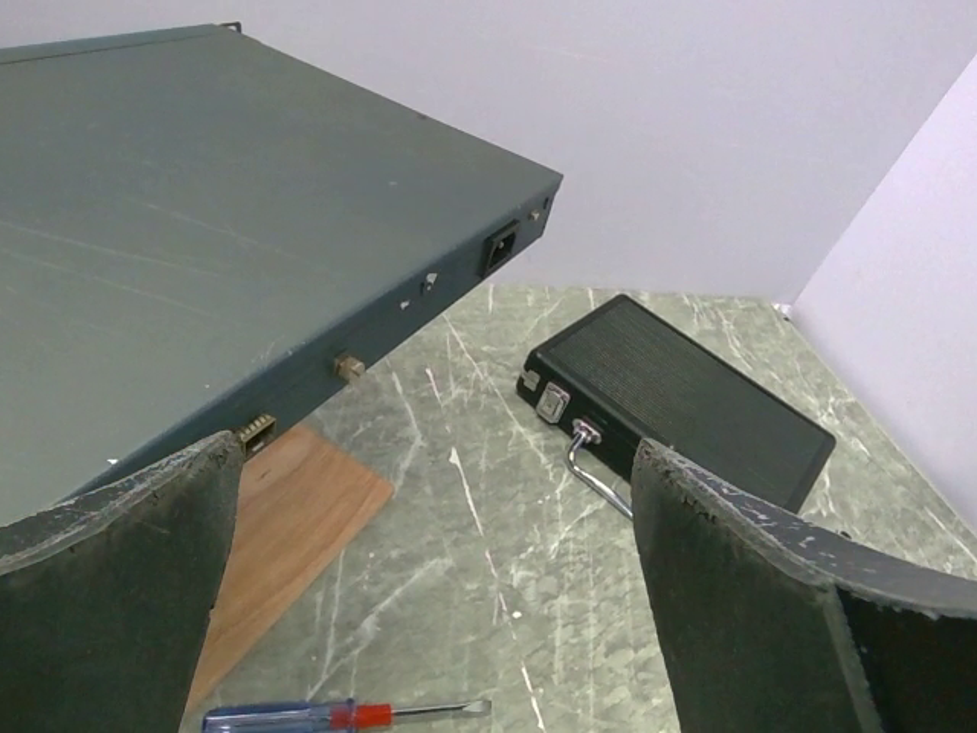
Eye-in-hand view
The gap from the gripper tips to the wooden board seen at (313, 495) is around 43.2 centimetres.
